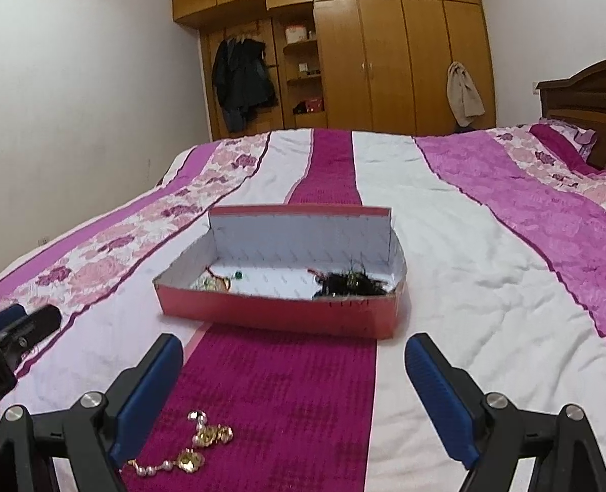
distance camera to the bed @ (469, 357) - 23.4 cm.
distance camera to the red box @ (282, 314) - 29.2 cm.
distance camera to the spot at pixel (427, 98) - 230.3 cm.
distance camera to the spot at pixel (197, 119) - 295.5 cm.
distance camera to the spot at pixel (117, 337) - 29.7 cm.
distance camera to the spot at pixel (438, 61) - 214.9 cm.
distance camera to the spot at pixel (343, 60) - 229.4 cm.
